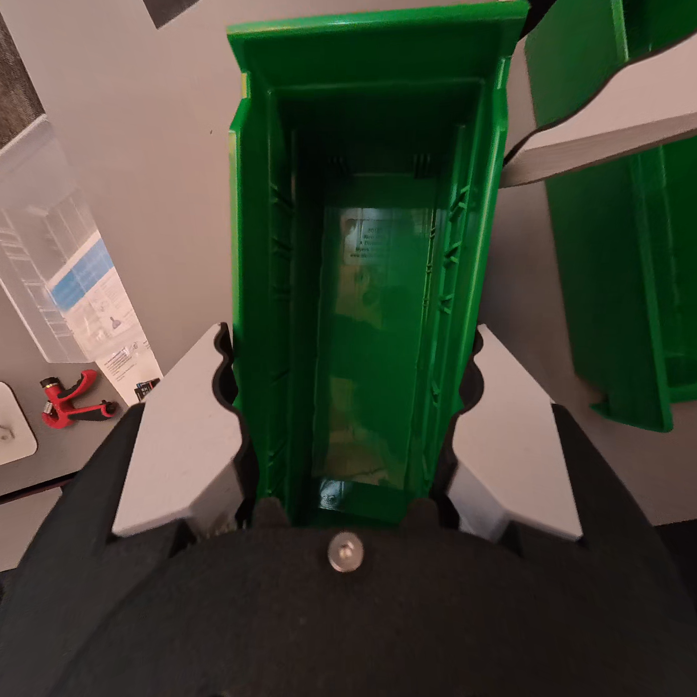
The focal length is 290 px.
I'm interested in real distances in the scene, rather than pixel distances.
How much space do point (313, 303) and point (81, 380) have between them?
592mm

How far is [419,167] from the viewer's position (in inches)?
7.00

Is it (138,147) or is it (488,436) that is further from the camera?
(138,147)

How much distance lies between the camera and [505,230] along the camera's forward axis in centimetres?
24.5

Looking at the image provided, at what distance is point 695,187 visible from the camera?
20.3 centimetres

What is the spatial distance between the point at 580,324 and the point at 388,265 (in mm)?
159

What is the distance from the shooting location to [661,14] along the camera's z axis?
198 mm

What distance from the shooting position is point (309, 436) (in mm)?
218

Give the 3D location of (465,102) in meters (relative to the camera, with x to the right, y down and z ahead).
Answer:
(0.052, -0.110, 0.131)

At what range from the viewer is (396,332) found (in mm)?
203

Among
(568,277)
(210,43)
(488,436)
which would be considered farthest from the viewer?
(210,43)

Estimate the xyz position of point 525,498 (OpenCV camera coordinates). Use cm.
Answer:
(3.7, 3.1, 6.1)

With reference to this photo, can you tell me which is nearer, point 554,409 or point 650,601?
point 650,601

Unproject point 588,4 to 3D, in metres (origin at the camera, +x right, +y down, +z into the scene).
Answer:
(0.122, -0.175, 0.149)

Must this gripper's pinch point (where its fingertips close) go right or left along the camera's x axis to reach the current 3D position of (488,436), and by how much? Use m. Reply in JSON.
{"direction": "right", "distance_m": 0.035}

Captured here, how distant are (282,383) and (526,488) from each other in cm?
13.1

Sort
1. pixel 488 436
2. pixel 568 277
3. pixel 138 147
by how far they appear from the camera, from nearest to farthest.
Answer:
1. pixel 488 436
2. pixel 568 277
3. pixel 138 147

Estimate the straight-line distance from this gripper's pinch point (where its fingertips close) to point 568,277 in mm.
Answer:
196

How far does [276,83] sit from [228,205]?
0.175m

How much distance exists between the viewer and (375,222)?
0.195 meters

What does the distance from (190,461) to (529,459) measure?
0.260 feet

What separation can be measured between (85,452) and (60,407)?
0.109 meters

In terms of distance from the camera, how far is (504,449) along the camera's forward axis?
0.071 metres

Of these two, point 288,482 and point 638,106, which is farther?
point 288,482

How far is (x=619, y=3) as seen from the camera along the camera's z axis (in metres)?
0.133

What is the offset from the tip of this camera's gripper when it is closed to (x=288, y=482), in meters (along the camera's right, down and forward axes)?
(-0.039, 0.101, 0.035)

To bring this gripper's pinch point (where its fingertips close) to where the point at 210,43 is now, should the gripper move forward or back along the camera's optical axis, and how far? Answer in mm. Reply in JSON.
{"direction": "forward", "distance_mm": 106}
